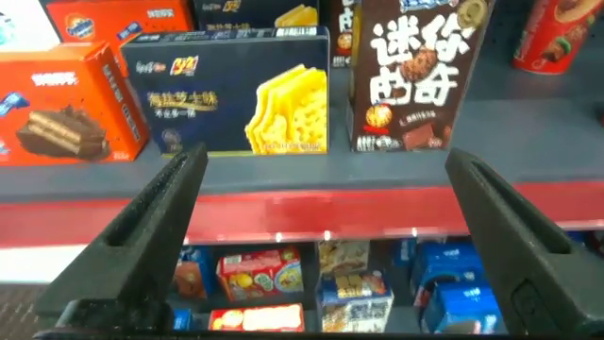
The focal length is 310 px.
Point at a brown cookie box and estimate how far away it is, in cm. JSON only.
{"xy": [413, 47], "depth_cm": 22.9}
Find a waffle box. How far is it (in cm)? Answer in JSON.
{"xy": [231, 85], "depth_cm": 25.1}
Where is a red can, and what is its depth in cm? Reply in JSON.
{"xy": [562, 18], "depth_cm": 36.9}
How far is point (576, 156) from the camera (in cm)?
28.2
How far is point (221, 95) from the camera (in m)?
0.257
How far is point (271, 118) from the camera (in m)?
0.269
